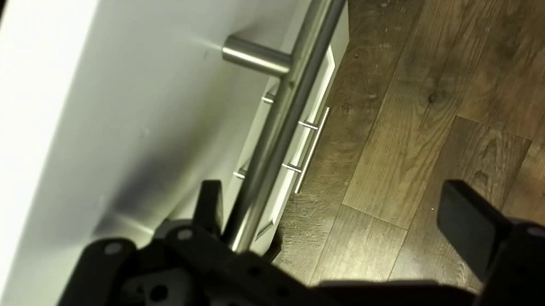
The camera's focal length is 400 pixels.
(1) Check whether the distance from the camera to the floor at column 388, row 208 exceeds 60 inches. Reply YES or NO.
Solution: NO
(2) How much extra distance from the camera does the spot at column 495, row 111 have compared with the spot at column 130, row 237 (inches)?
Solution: 27.3 inches
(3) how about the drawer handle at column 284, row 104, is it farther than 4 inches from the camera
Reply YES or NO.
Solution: YES
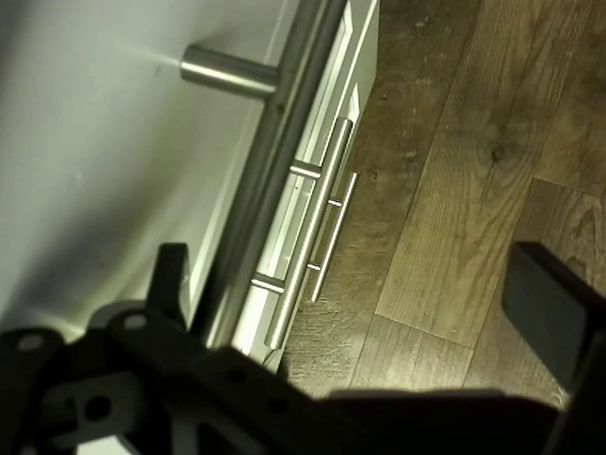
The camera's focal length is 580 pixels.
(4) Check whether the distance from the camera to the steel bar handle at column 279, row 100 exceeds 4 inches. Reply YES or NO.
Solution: YES
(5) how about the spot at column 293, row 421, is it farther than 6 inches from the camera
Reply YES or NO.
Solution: NO
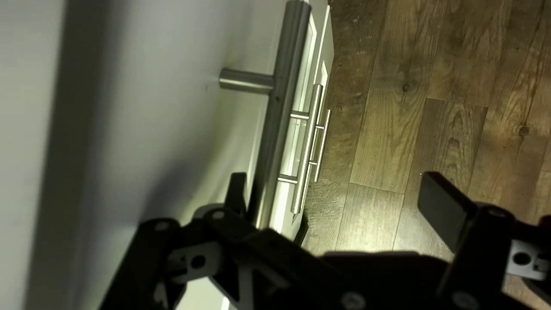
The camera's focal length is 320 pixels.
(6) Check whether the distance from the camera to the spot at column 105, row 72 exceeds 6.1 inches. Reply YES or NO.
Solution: NO
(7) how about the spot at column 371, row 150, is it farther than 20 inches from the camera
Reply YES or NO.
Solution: YES
